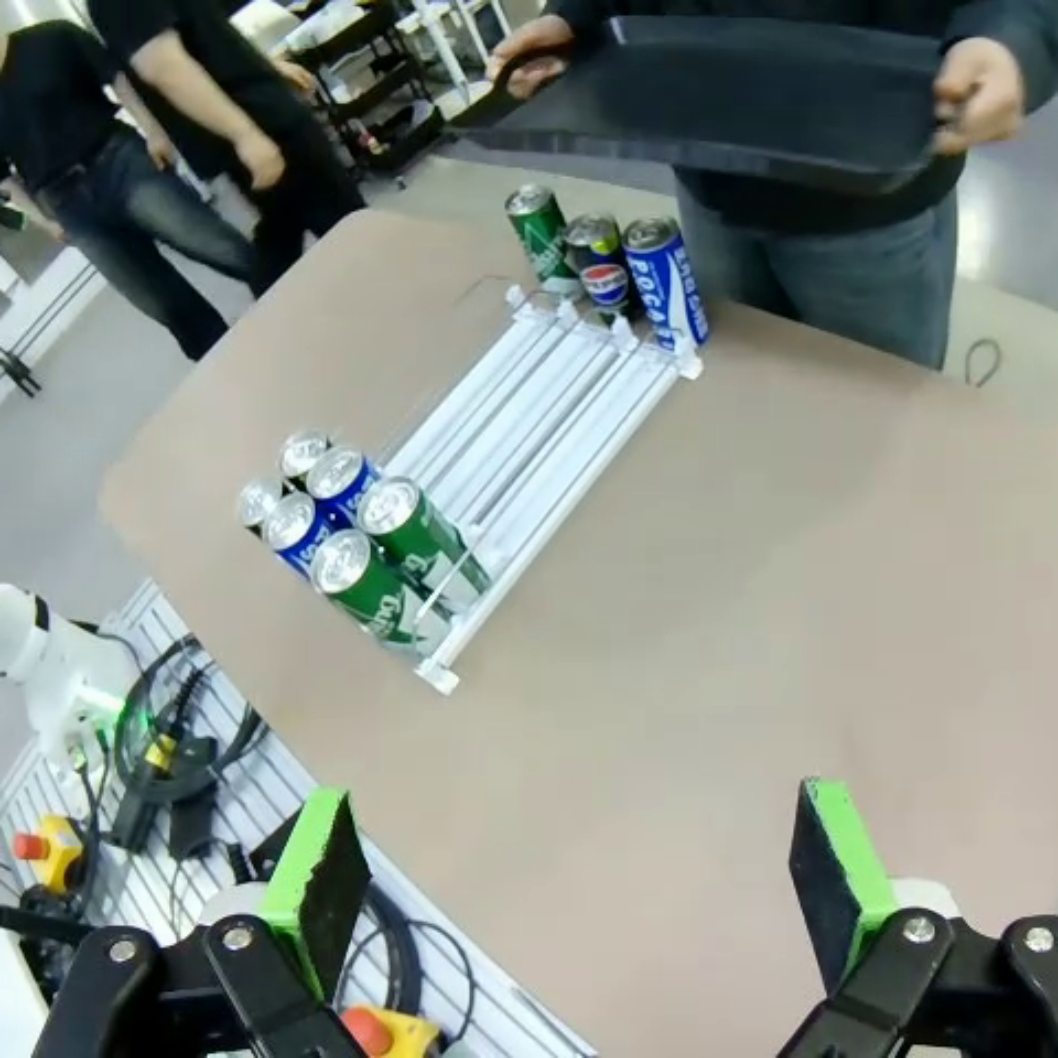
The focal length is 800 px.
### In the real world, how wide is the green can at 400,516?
Around 4.9 centimetres.

